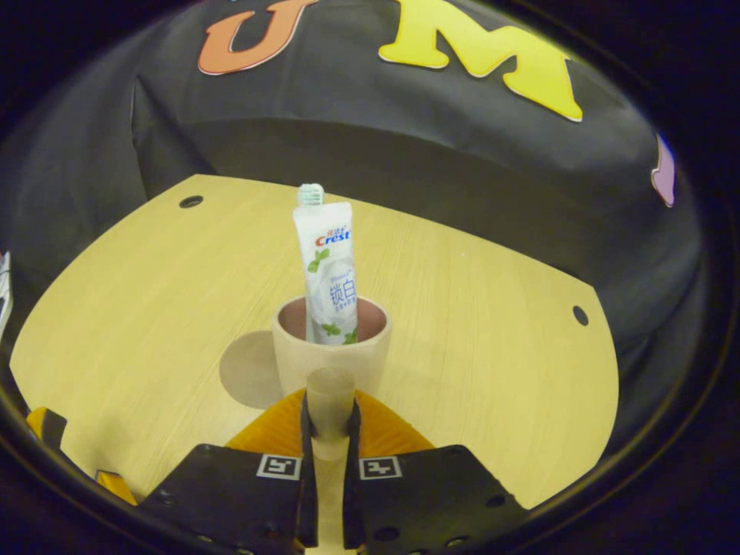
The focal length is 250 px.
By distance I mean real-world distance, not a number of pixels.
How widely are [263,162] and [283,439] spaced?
1.836ft

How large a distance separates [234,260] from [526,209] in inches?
19.76

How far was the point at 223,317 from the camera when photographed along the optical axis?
240 millimetres

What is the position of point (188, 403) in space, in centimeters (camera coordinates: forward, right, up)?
(15.8, -16.7, -13.7)

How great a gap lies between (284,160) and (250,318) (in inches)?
15.13

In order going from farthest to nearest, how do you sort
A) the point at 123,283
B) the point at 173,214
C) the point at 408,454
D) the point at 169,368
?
the point at 173,214
the point at 123,283
the point at 169,368
the point at 408,454

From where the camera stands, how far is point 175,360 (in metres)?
0.186

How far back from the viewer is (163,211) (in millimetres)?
376

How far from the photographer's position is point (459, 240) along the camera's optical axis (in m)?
0.439

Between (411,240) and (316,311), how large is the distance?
0.296 m

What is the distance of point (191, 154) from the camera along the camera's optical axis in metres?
0.456

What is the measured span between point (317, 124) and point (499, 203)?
0.363 m

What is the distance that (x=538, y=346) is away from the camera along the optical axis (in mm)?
284

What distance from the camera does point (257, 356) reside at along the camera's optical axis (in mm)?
217

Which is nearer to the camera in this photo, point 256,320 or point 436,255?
point 256,320

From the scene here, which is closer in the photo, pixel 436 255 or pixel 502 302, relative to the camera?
pixel 502 302

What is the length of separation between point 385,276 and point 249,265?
0.186m

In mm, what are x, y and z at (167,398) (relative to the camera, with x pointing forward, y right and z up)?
(152, -193, -137)

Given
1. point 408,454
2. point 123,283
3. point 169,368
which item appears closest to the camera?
point 408,454

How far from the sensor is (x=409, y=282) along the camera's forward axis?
0.333m

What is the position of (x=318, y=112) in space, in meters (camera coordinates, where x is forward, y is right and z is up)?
(0.341, -0.076, 0.333)

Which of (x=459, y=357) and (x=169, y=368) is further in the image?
(x=459, y=357)

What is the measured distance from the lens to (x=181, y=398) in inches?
6.27
